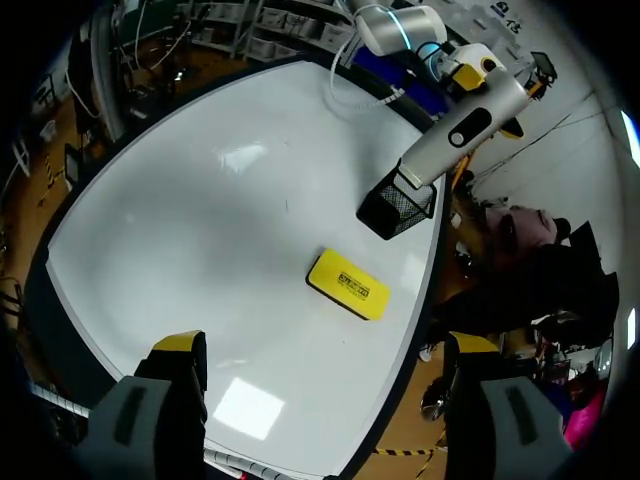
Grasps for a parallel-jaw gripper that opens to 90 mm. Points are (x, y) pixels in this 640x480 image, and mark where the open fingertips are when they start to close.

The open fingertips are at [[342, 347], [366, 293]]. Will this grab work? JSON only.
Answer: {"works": false, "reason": "finger_hits_object"}

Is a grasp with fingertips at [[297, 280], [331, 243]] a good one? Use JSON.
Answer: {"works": false, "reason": "slips"}

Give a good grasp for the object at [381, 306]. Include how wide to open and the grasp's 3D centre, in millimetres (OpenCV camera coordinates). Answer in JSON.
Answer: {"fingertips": [[328, 311], [353, 259]], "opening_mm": 84, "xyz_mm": [22, 52, 276]}

